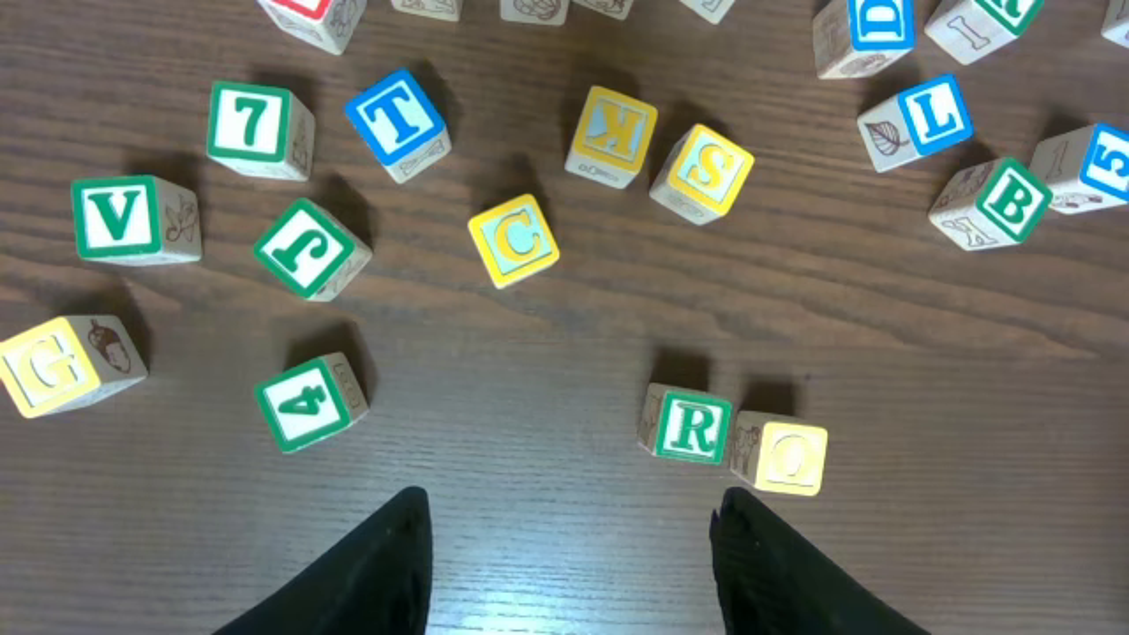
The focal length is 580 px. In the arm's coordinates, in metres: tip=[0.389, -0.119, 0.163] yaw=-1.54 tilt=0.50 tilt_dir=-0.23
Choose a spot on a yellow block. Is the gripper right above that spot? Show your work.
Yellow block: at (48, 376)
Where the gripper would land: (516, 400)
Offset right in the image ≈ -0.177 m
Offset up in the image ≈ 0.013 m
Image right, in the arm's axes = (cos(yaw), sin(yaw)) = (cos(-1.54), sin(-1.54)) = (0.031, -1.000)
Image up, in the arm's axes = (-sin(yaw), cos(yaw)) = (1.000, 0.031)
Move = offset right × image right + offset up × image up = -0.177 × (0.031, -1.000) + 0.013 × (1.000, 0.031) = (0.008, 0.177) m
New position = tip + move = (0.389, -0.119) + (0.008, 0.177) = (0.397, 0.058) m
Distance to move = √(0.008² + 0.177²) = 0.177 m
Lined up (within 0.02 m)? 0.177 ≥ 0.02, so no
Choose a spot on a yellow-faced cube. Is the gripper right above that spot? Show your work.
Yellow-faced cube: at (515, 244)
Where the gripper would land: (516, 400)
Offset right in the image ≈ -0.002 m
Offset up in the image ≈ 0.067 m
Image right, in the arm's axes = (cos(yaw), sin(yaw)) = (cos(-1.54), sin(-1.54)) = (0.031, -1.000)
Image up, in the arm's axes = (-sin(yaw), cos(yaw)) = (1.000, 0.031)
Move = offset right × image right + offset up × image up = -0.002 × (0.031, -1.000) + 0.067 × (1.000, 0.031) = (0.067, 0.004) m
New position = tip + move = (0.389, -0.119) + (0.067, 0.004) = (0.456, -0.115) m
Distance to move = √(0.067² + 0.004²) = 0.067 m
Lined up (within 0.02 m)? 0.067 ≥ 0.02, so no
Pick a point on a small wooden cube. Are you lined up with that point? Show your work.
Small wooden cube: at (134, 210)
Where the gripper would land: (516, 400)
Offset right in the image ≈ -0.148 m
Offset up in the image ≈ 0.077 m
Image right, in the arm's axes = (cos(yaw), sin(yaw)) = (cos(-1.54), sin(-1.54)) = (0.031, -1.000)
Image up, in the arm's axes = (-sin(yaw), cos(yaw)) = (1.000, 0.031)
Move = offset right × image right + offset up × image up = -0.148 × (0.031, -1.000) + 0.077 × (1.000, 0.031) = (0.072, 0.150) m
New position = tip + move = (0.389, -0.119) + (0.072, 0.150) = (0.461, 0.031) m
Distance to move = √(0.072² + 0.150²) = 0.166 m
Lined up (within 0.02 m)? 0.166 ≥ 0.02, so no
